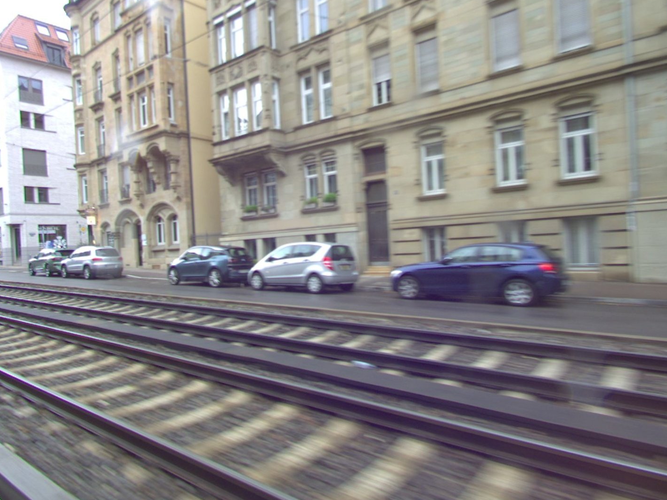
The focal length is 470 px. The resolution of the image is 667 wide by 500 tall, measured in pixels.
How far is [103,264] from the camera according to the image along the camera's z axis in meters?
23.3

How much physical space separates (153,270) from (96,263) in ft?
16.4

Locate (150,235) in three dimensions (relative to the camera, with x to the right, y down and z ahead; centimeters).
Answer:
(-1130, -86, 2824)

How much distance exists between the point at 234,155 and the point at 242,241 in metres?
4.12

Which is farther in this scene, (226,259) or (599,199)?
(226,259)

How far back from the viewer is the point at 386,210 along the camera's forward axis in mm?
18512

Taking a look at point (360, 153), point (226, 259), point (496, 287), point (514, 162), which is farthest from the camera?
point (360, 153)

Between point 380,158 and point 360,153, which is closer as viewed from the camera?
point 360,153

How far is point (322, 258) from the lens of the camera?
1416 cm

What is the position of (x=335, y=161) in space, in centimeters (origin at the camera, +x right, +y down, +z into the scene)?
(7, -358, 1961)

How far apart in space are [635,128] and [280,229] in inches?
533

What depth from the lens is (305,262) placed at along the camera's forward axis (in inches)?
564

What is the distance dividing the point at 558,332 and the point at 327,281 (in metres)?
8.04

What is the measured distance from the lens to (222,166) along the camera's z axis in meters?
22.4

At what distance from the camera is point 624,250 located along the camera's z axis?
13.6 m

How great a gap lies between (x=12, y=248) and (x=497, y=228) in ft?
148

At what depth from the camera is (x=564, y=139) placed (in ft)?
48.1

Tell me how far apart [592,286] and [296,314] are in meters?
8.87

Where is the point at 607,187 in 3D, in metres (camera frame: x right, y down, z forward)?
(7.68, -1.73, 13.78)

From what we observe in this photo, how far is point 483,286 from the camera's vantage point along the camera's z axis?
36.8 feet

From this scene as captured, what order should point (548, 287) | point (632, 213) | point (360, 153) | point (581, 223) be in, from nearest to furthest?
point (548, 287) < point (632, 213) < point (581, 223) < point (360, 153)

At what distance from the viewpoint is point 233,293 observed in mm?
15139
